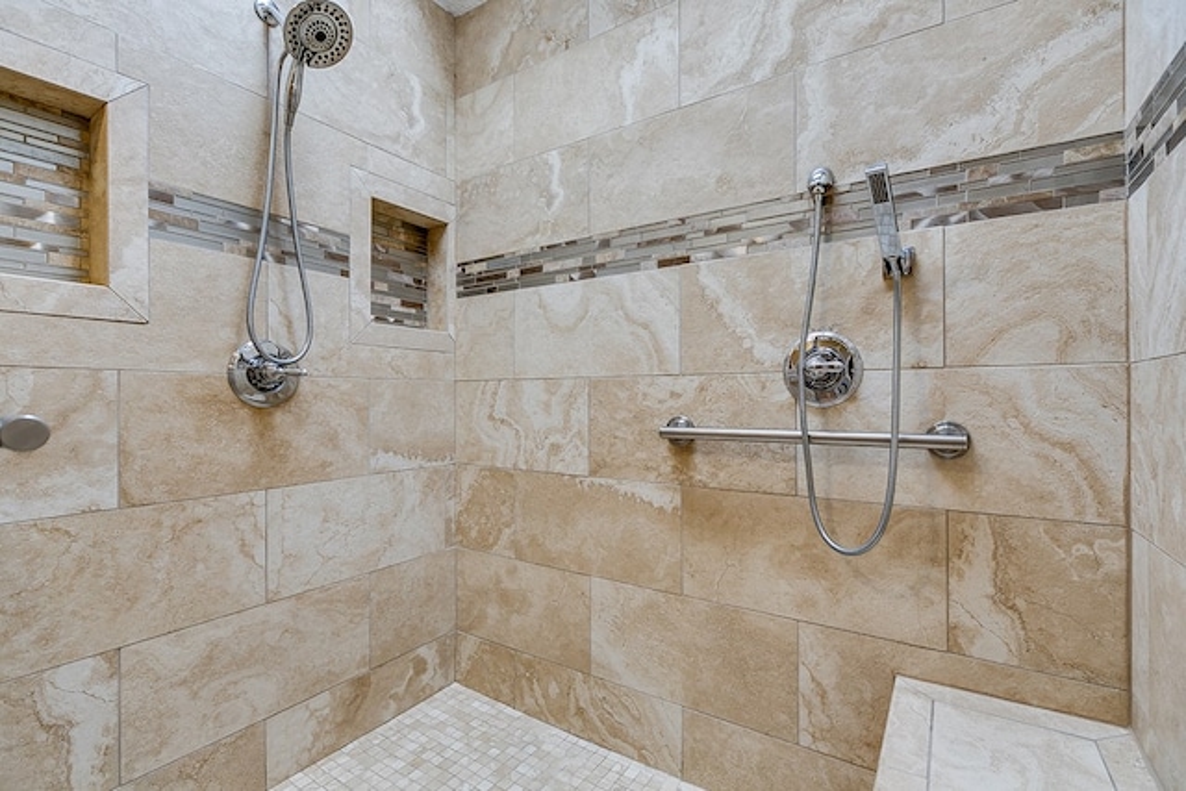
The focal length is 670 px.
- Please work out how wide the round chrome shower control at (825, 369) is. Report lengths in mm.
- 169 millimeters
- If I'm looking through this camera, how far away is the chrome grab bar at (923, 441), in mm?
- 1304 millimeters
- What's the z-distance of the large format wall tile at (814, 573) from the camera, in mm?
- 1467 millimeters
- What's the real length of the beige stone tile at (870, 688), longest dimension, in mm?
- 688 millimeters
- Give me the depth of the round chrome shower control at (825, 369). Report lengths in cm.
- 143.2 centimeters
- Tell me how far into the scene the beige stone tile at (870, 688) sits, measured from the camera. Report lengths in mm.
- 1404 millimeters
